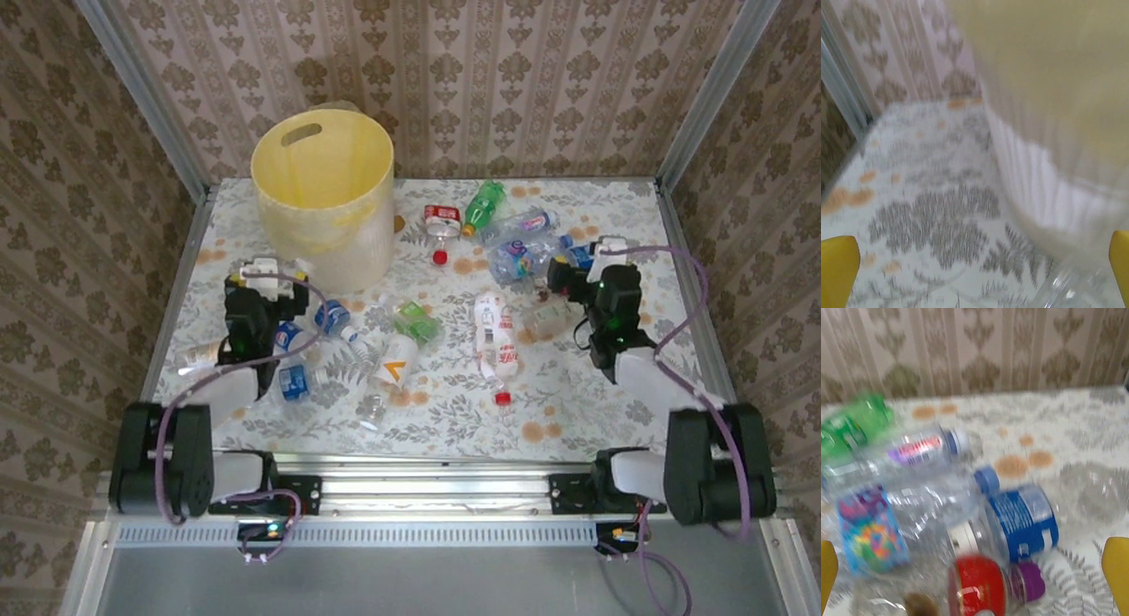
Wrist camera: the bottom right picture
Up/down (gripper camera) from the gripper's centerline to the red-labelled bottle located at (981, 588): Down
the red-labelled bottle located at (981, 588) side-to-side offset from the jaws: Right: 1.0 centimeters
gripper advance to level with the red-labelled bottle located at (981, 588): 6.1 centimeters
